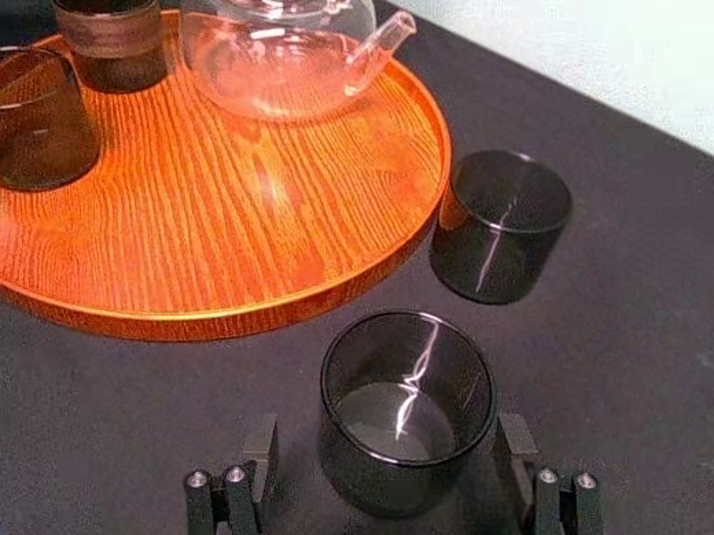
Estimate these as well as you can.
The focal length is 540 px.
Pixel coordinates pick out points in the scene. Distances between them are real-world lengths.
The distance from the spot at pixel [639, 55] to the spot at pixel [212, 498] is 17.9 inches.
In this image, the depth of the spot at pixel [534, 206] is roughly 12.2 inches.
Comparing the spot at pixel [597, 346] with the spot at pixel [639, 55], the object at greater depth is the spot at pixel [639, 55].
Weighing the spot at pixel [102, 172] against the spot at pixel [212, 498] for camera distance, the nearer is the spot at pixel [212, 498].
